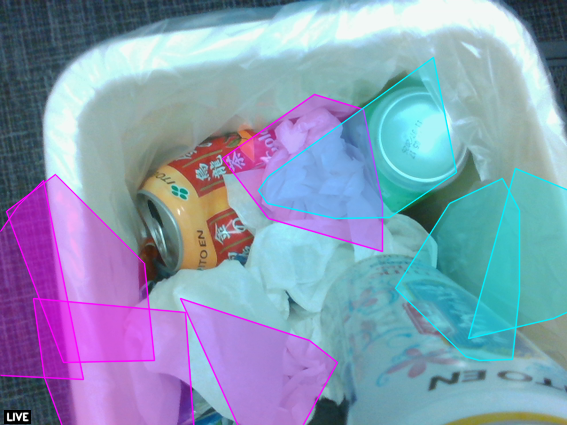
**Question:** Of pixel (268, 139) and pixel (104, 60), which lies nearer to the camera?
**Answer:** Of the two, pixel (268, 139) and pixel (104, 60), the one nearest the camera is pixel (104, 60).

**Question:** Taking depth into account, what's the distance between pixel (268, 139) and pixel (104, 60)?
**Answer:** distance from pixel (268, 139) to pixel (104, 60) is roughly 5.3 inches

